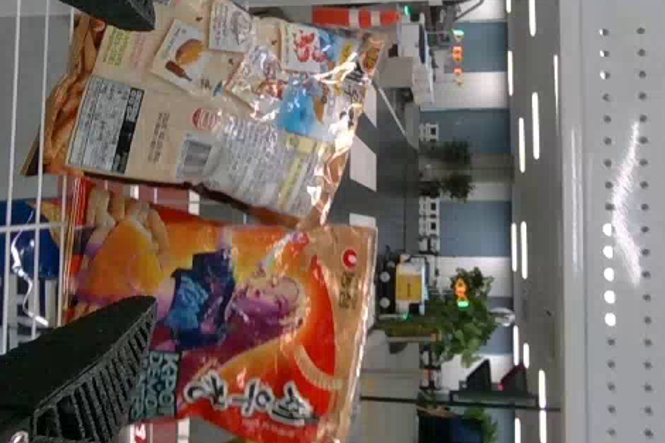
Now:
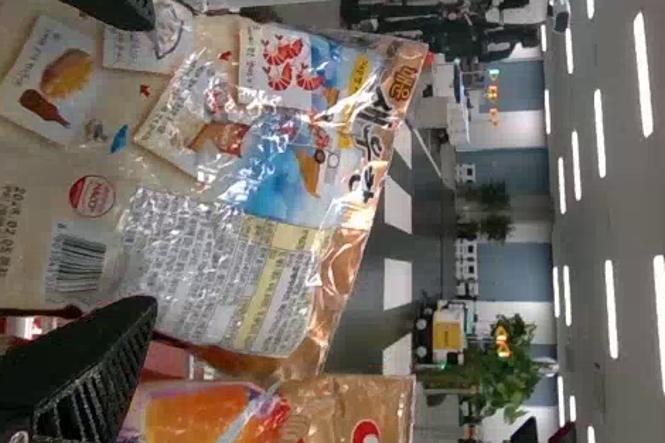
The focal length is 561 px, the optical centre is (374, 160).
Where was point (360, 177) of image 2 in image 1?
[346, 113]
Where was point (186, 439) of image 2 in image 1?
[254, 251]
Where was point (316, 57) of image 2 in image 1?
[322, 42]
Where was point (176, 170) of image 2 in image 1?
[247, 106]
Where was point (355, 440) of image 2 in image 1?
[344, 258]
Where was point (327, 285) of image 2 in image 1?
[326, 176]
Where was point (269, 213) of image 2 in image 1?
[297, 131]
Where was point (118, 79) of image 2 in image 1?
[216, 55]
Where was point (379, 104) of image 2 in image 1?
[357, 70]
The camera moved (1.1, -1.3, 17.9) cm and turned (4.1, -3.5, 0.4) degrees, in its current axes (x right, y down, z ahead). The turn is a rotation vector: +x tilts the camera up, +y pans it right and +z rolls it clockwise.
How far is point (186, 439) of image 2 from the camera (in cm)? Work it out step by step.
Match in image 1: (254, 251)
Lens distortion: small
Corrected for the turn = (254, 251) rotated by (-4.1, 3.5, -0.4) degrees = (289, 292)
Parallax in y = 292 - 439 = -147 px
Pixels from centre = 292 - 160 = 132 px
Depth = (focal length × move down - pixels from centre × move ahead) / parallax = (561 × (-1.3) - 132 × 17.9) / (-147) = (-729.3 - 2362.8) / (-147) = -3092.1 / (-147) = 21.0 cm
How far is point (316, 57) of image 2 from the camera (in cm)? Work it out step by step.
Match in image 1: (322, 42)
Lens distortion: small
Corrected for the turn = (322, 42) rotated by (-4.1, 3.5, -0.4) degrees = (356, 84)
Parallax in x = 356 - 316 = 40 px
Pixels from centre = 356 - 374 = -18 px
Depth = (focal length × move right - pixels from centre × move ahead) / parallax = (561 × 1.1 - (-18) × 17.9) / 40 = (617.1 - (-322.2)) / 40 = 939.3 / 40 = 23.5 cm
